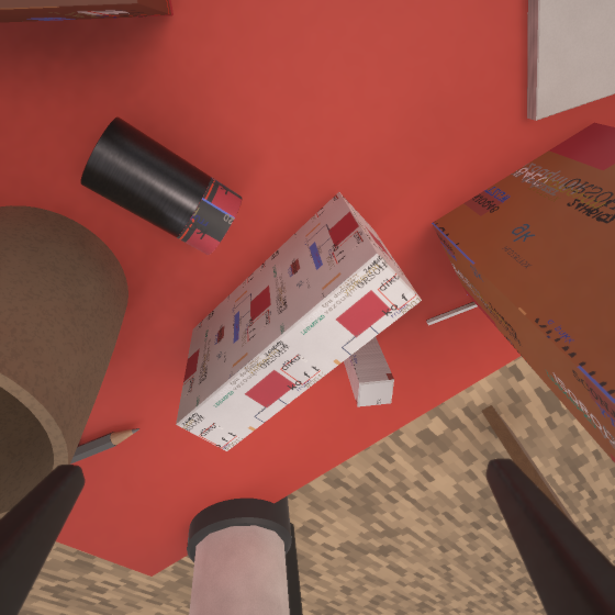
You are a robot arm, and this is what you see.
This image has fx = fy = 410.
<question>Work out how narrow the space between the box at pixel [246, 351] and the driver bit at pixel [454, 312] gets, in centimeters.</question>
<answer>7.5</answer>
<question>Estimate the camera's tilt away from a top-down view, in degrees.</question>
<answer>34</answer>
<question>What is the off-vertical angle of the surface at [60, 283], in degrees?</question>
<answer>2</answer>
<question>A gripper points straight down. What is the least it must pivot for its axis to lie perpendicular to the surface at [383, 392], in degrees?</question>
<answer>0</answer>
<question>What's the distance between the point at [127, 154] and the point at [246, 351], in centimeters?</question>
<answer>9.4</answer>
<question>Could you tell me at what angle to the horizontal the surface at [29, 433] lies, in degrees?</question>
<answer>89</answer>
